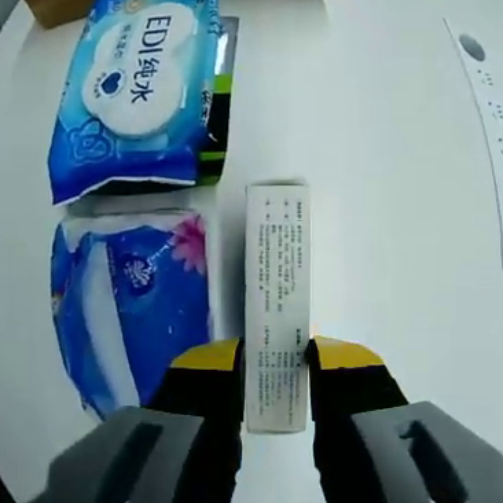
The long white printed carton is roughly 1 inch across.
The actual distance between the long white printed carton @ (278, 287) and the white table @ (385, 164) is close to 5 inches.
